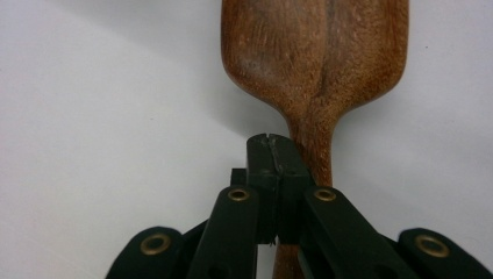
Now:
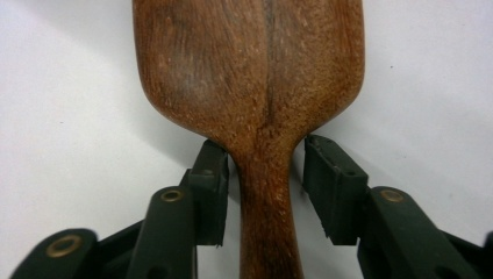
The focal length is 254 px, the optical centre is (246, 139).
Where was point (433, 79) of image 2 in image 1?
[462, 59]
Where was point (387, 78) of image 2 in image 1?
[421, 61]
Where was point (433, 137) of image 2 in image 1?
[471, 108]
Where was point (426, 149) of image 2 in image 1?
[466, 118]
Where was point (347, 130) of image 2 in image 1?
[392, 108]
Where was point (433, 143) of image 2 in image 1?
[472, 113]
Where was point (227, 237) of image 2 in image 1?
hidden
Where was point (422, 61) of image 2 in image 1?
[450, 44]
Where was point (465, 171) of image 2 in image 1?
out of view
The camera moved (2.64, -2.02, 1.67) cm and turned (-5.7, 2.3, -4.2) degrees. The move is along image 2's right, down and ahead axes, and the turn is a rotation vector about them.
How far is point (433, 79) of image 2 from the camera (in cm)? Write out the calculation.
Match in image 1: (462, 59)
Lens distortion: small
Corrected for the turn = (462, 59) rotated by (5.7, -2.3, 4.2) degrees = (458, 49)
Shift in y = 49 - 79 = -30 px
Pixels from centre = 49 - 139 = -90 px
Depth = (focal length · move down - pixels from centre · move ahead) / shift = (254 · (-2.02) - (-90) · 1.67) / (-30) = (-513.08 - (-150.3)) / (-30) = -362.78 / (-30) = 12.1 cm
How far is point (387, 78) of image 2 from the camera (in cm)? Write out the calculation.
Match in image 1: (421, 61)
Lens distortion: small
Corrected for the turn = (421, 61) rotated by (5.7, -2.3, 4.2) degrees = (418, 48)
Shift in x = 418 - 387 = 31 px
Pixels from centre = 418 - 246 = 172 px
Depth = (focal length · move right - pixels from centre · move ahead) / shift = (254 · 2.64 - 172 · 1.67) / 31 = (670.56 - 287.24) / 31 = 383.32 / 31 = 12.4 cm
